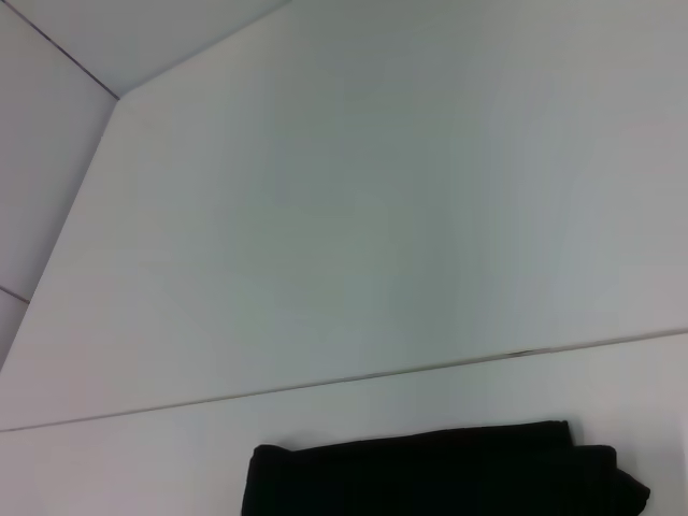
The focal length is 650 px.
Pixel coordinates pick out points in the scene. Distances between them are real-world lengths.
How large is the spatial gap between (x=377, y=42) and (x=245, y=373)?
16.09 inches

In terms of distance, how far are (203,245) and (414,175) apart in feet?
0.91

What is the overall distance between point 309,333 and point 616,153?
281 mm

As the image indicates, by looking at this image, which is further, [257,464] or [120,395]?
[120,395]

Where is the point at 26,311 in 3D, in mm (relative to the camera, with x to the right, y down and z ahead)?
(-459, 73, 931)

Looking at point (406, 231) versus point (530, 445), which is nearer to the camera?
point (530, 445)

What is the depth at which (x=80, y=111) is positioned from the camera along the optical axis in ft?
3.61

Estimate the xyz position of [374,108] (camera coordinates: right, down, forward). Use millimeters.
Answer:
(25, -159, 683)

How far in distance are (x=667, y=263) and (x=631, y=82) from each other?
0.17 metres

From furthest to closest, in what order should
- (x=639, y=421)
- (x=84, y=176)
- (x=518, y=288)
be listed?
1. (x=84, y=176)
2. (x=518, y=288)
3. (x=639, y=421)

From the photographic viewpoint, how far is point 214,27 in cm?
100.4

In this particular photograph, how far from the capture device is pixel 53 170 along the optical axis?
3.416 ft

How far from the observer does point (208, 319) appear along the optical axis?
2.154ft

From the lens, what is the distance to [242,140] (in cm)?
81.9

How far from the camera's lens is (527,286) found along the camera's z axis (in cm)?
45.6

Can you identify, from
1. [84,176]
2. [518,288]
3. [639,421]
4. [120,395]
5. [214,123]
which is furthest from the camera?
[84,176]

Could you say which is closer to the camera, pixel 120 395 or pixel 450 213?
pixel 450 213

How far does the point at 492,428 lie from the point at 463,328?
79 millimetres

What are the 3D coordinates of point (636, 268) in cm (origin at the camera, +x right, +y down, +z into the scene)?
(18.1, 0.5, 41.6)

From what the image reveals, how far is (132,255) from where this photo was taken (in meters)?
0.83

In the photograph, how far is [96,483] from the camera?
628 mm

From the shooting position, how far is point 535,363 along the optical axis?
42.1cm

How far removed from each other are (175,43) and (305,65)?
0.33 m
